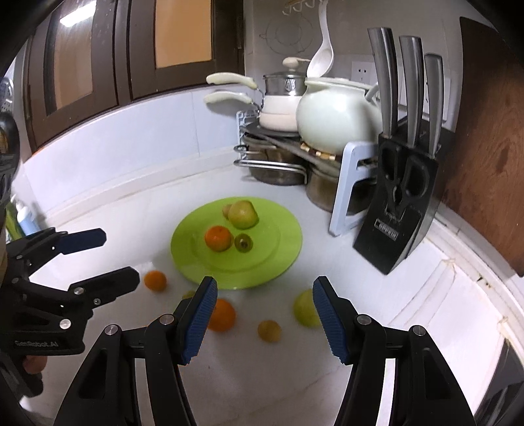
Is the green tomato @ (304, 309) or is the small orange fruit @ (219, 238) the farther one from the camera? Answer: small orange fruit
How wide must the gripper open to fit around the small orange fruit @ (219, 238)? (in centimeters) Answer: 4.2
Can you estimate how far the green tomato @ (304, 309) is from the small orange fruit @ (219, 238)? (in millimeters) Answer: 162
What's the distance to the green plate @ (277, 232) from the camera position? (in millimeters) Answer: 342
